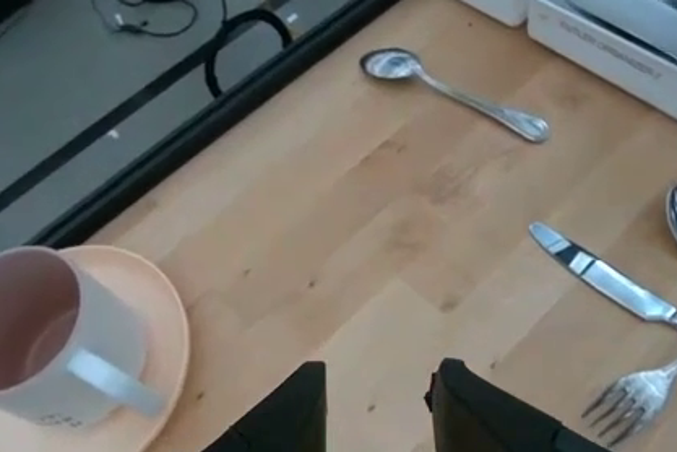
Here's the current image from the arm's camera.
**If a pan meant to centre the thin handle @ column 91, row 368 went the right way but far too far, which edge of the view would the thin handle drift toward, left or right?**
right

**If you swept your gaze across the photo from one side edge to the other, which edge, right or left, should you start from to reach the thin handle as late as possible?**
right

